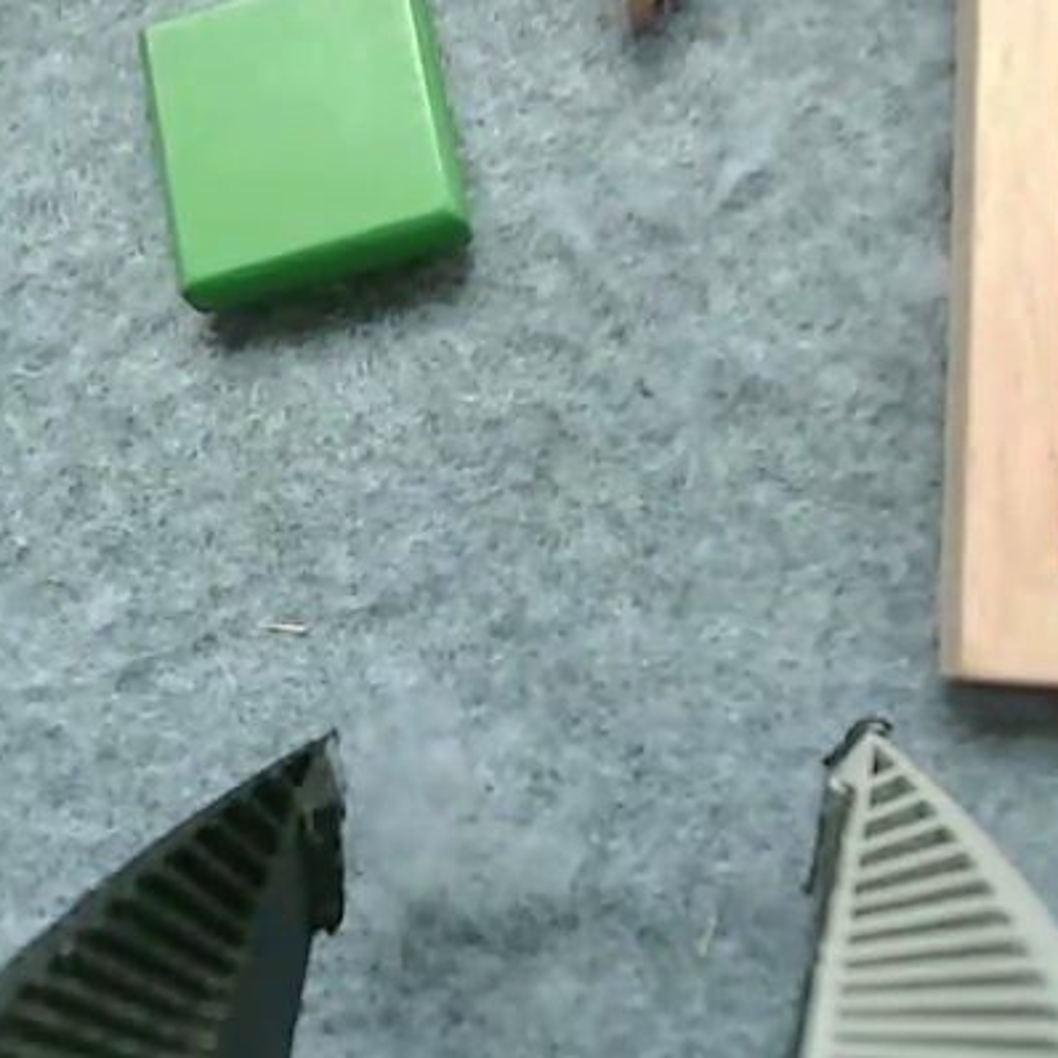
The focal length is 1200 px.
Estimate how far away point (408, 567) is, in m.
0.14
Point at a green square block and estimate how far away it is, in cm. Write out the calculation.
Pixel: (304, 131)
Edges: (157, 165), (448, 102)
Span in the image = sqrt((448 - 157)**2 + (165 - 102)**2) = 298 px
Actual span ~ 3.5 cm
Distance = focal length * actual span / span in the image = 1200 * 3.5 / 298 = 14.1 cm
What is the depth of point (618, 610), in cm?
13.6
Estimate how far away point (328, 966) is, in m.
0.14
